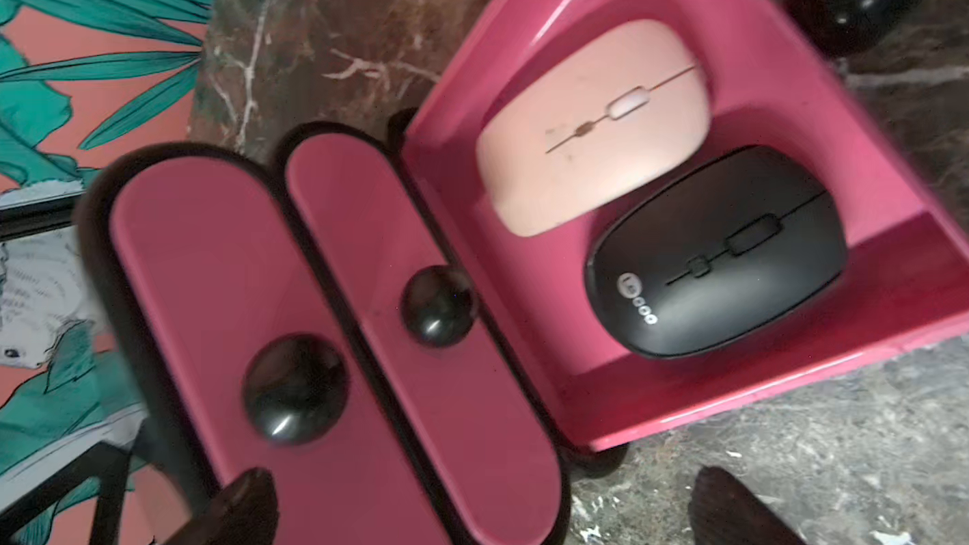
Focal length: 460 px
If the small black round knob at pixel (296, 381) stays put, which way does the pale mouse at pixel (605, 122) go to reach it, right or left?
left
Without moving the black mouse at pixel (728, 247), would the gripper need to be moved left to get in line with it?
no
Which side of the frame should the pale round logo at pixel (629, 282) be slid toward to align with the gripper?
left
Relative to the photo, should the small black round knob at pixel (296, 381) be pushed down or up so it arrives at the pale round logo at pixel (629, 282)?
up
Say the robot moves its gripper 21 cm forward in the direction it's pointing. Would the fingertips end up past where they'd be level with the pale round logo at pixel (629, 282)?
yes
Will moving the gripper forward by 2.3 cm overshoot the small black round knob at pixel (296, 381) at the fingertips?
no
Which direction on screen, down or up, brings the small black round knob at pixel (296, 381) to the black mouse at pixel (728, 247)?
up
